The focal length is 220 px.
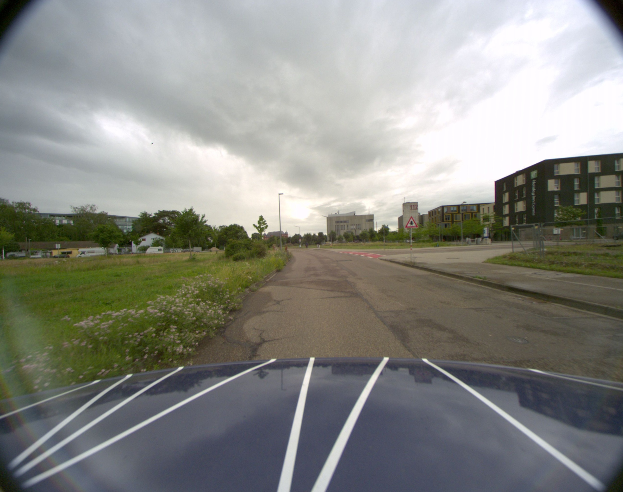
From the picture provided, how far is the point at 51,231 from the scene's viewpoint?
72798 millimetres

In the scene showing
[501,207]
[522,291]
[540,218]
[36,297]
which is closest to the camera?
[522,291]

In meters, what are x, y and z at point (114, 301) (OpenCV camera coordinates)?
(-5.33, 1.43, 5.89)

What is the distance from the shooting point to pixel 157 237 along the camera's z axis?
251 ft

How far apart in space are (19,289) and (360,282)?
1399cm

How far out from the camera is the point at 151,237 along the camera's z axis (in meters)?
75.6

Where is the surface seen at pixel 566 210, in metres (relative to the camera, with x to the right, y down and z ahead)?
(40.36, -6.04, 34.79)

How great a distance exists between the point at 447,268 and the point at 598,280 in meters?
5.14

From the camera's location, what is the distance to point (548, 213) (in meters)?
43.9

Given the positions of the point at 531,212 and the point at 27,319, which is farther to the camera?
the point at 531,212

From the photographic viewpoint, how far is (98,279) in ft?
36.5

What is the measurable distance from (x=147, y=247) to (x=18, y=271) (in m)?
69.3

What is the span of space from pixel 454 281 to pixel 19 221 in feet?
369

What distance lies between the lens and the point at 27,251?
64.3 metres

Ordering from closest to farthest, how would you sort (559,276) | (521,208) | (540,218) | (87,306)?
(87,306) < (559,276) < (540,218) < (521,208)

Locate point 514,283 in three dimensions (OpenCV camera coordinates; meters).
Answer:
(6.85, 1.19, 7.41)

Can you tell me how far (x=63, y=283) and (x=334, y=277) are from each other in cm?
1276

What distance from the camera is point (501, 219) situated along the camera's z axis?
4873 centimetres

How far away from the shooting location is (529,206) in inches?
1889

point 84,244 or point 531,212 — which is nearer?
point 531,212

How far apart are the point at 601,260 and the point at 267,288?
18968 millimetres

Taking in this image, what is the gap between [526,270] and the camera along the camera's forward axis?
30.7 ft

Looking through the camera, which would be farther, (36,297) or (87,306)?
(36,297)
